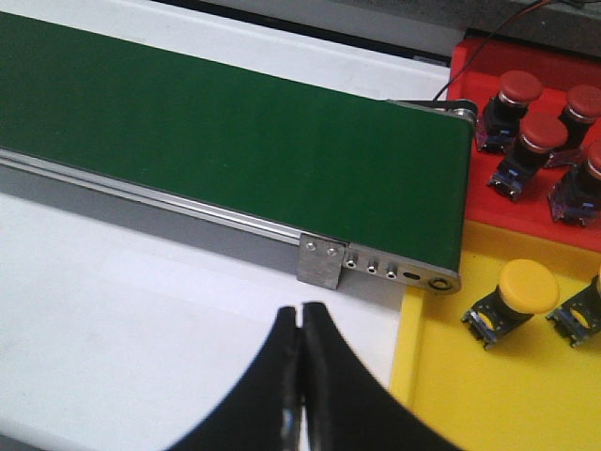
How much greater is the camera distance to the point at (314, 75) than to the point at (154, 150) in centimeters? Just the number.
16.9
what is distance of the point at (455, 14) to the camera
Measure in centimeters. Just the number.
48.8
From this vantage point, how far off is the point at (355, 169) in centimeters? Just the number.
35.8
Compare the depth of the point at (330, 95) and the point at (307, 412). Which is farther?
point at (330, 95)
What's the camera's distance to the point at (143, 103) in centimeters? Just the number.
38.6
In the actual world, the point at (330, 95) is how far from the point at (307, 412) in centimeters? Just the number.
34.2
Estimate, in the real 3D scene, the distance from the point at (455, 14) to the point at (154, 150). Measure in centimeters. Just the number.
34.5
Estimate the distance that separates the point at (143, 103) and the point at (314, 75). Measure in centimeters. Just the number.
21.4
